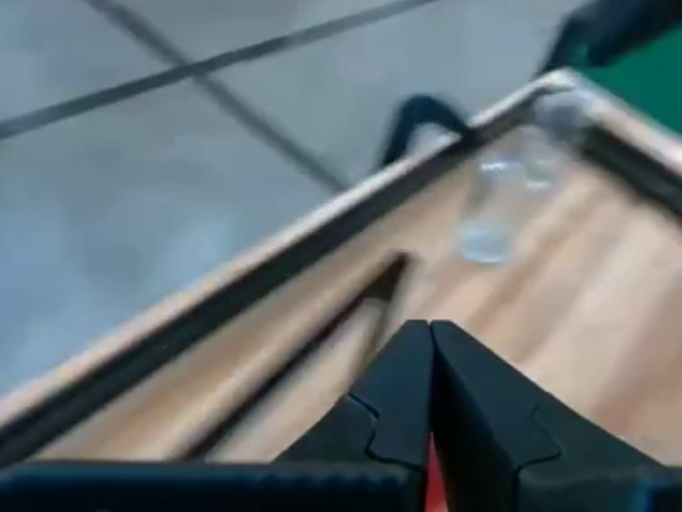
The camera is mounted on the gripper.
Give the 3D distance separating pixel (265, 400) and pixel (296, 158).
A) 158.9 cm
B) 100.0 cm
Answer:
A) 158.9 cm
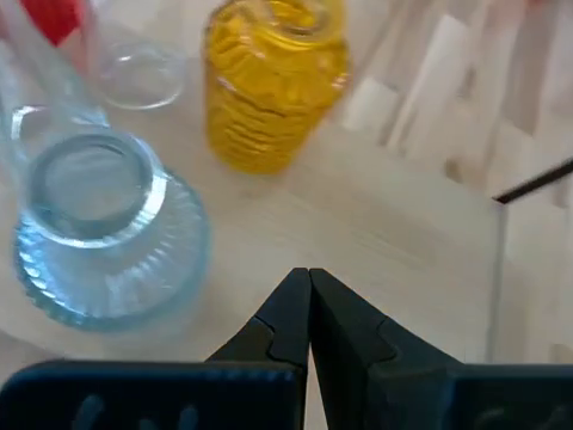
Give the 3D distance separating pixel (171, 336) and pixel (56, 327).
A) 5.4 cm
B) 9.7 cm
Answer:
A) 5.4 cm
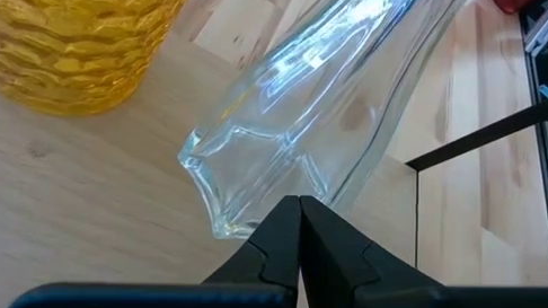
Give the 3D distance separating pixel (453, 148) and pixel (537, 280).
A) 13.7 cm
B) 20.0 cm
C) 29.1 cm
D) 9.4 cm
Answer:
B) 20.0 cm
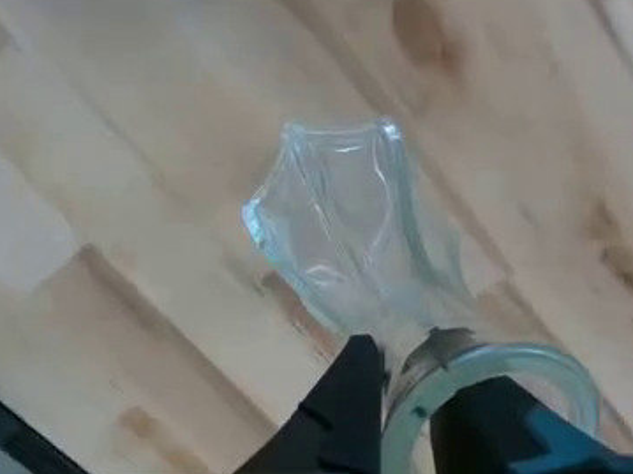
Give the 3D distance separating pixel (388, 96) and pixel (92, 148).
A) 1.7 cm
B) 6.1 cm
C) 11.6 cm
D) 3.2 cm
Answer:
C) 11.6 cm
